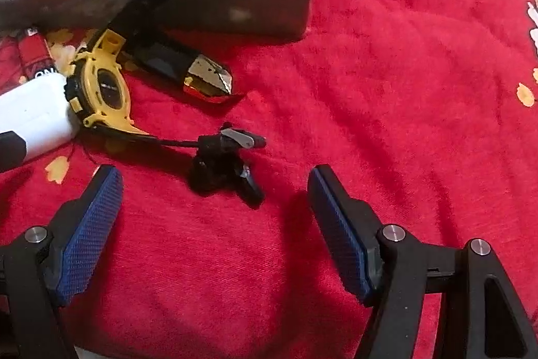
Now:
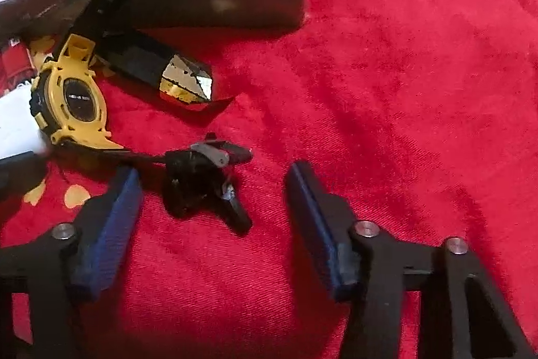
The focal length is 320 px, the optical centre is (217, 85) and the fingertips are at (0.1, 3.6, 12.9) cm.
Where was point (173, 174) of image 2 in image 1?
[201, 156]
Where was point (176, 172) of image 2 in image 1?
[203, 155]
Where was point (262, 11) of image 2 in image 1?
[272, 23]
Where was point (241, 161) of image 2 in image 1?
[259, 144]
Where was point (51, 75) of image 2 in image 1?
[86, 64]
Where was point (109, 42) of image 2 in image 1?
[135, 39]
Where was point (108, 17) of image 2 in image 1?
[142, 18]
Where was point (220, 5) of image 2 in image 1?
[235, 15]
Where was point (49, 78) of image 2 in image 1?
[84, 67]
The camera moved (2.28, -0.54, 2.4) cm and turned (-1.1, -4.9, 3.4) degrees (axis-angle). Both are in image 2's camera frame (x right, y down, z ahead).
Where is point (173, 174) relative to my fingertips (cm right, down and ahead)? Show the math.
In image 1: (201, 156)
Lens distortion: small
Without the rotation = (201, 156) rotated by (1.1, 4.9, -3.4) degrees = (232, 150)
Shift in x = 232 - 173 = 59 px
Pixels from centre = 232 - 217 = 15 px
Depth = (focal length * move right - pixels from centre * move ahead) / shift = (320 * 2.28 - 15 * 2.4) / 59 = (729.6 - 36) / 59 = 693.6 / 59 = 11.8 cm
Right of the camera = (x - centre x) * depth / focal length = (173 - 217) * 11.8 / 320 = -1.6 cm
Down from the camera = (y - centre y) * depth / focal length = (174 - 85) * 11.8 / 320 = 3.3 cm
Offset = (right, down, depth) - fingertips = (-1.6, 3.3, 11.8) - (0.1, 3.6, 12.9) = (-1.7, -0.3, -1.1) cm
Would the fingertips close on that exact spot? yes
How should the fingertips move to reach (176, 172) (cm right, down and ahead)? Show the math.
In image 1: (203, 155)
Lens distortion: small
Without the rotation = (203, 155) rotated by (1.1, 4.9, -3.4) degrees = (234, 149)
Shift in x = 234 - 176 = 58 px
Pixels from centre = 234 - 217 = 17 px
Depth = (focal length * move right - pixels from centre * move ahead) / shift = (320 * 2.28 - 17 * 2.4) / 58 = (729.6 - 40.8) / 58 = 688.8 / 58 = 11.9 cm
Right of the camera = (x - centre x) * depth / focal length = (176 - 217) * 11.9 / 320 = -1.5 cm
Down from the camera = (y - centre y) * depth / focal length = (172 - 85) * 11.9 / 320 = 3.2 cm
Offset = (right, down, depth) - fingertips = (-1.5, 3.2, 11.9) - (0.1, 3.6, 12.9) = (-1.6, -0.4, -1.0) cm
Would the fingertips close on that exact spot? yes
